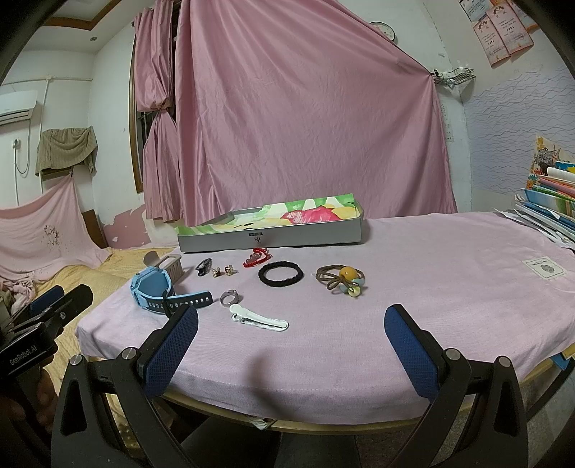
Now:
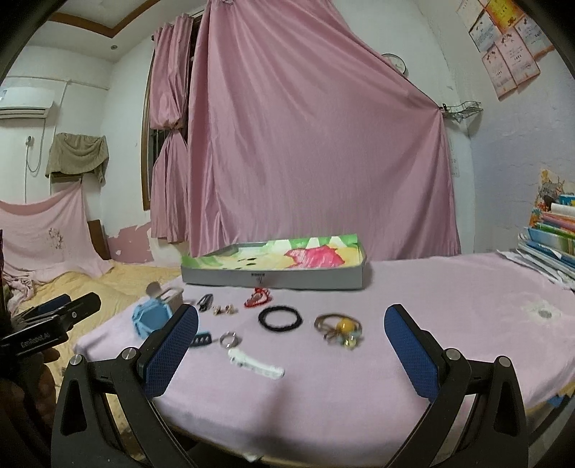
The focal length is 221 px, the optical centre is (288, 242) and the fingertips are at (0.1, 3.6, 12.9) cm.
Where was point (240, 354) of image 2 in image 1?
[242, 310]
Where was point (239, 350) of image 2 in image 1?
[241, 306]
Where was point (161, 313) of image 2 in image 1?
[159, 279]
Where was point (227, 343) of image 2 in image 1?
[228, 301]
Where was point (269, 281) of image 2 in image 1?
[267, 240]
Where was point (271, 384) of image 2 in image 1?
[275, 338]
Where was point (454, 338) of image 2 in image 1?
[458, 286]
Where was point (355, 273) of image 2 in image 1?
[353, 226]
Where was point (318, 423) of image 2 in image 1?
[327, 375]
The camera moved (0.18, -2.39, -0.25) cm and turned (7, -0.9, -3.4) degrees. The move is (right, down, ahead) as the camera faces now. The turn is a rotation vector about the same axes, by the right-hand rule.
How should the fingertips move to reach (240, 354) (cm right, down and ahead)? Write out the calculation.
In image 1: (242, 310)
Lens distortion: too large to triangulate
Estimated depth ≈ 19.0 cm
Right of the camera ≈ -4.6 cm
Down from the camera ≈ 10.7 cm
Offset = (right, down, depth) - fingertips = (-4.6, 10.7, 19.0) - (0.1, 3.6, 12.9) = (-4.7, 7.1, 6.1) cm
Between the fingers? no
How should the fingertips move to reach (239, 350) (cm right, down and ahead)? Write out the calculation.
In image 1: (241, 306)
Lens distortion: too large to triangulate
Estimated depth ≈ 20.7 cm
Right of the camera ≈ -5.1 cm
Down from the camera ≈ 11.1 cm
Offset = (right, down, depth) - fingertips = (-5.1, 11.1, 20.7) - (0.1, 3.6, 12.9) = (-5.2, 7.5, 7.8) cm
Between the fingers? no
